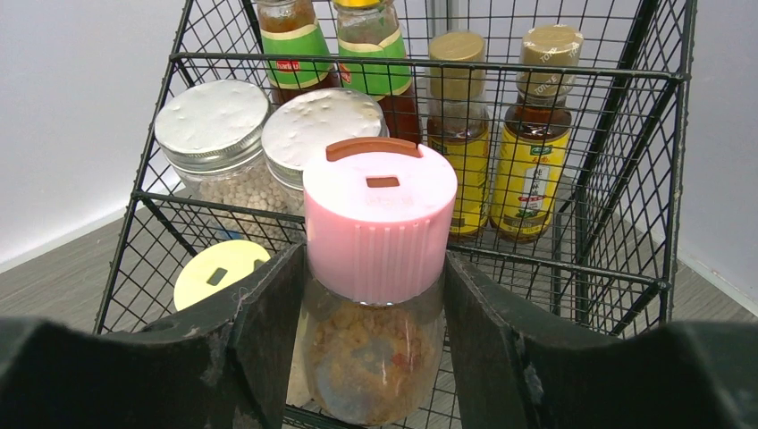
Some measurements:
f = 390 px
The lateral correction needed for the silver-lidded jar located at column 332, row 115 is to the left.
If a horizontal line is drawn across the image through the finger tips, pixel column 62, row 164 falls above it.
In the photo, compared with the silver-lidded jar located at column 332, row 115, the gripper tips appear lower.
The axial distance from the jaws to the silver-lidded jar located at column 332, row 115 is 0.067 metres.
